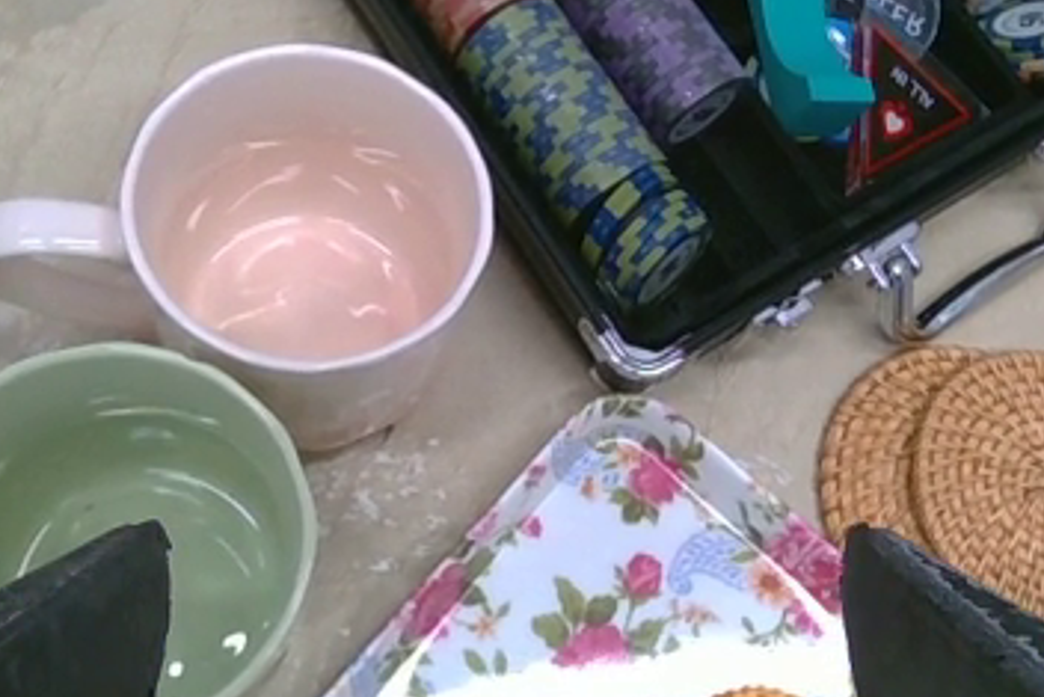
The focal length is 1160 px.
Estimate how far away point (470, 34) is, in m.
0.360
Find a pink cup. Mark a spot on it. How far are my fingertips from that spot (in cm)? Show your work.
Where the fingertips would meet: pixel (500, 550), depth ≈ 14.8 cm
Pink cup: pixel (298, 232), depth ≈ 35.7 cm
Forward = object depth - fingertip depth = 35.7 - 14.8 = 20.9 cm
Right of the fingertips ≈ -7.4 cm
Down from the fingertips ≈ -6.3 cm
Total distance = sqrt(forward^2 + right^2 + down^2) = sqrt(20.9^2 + (-7.4)^2 + (-6.3)^2) = 23.0 cm
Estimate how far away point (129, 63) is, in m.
0.374
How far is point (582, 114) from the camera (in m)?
0.350
